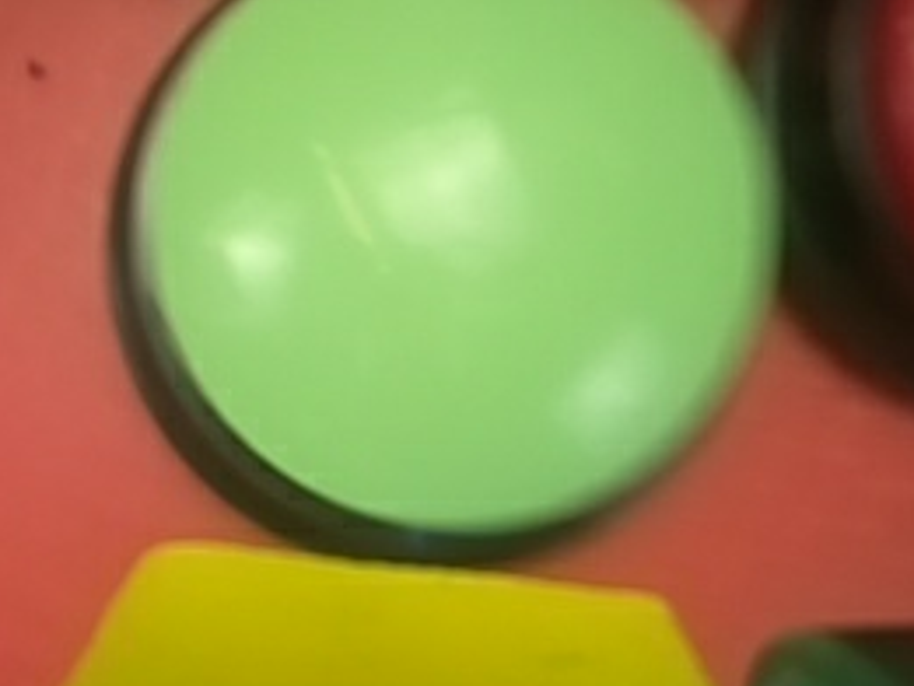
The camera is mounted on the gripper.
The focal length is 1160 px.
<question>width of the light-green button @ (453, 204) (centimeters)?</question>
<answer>I'd put it at 7.3 cm.</answer>
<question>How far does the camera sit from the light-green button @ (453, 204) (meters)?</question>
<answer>Depth: 0.131 m.</answer>
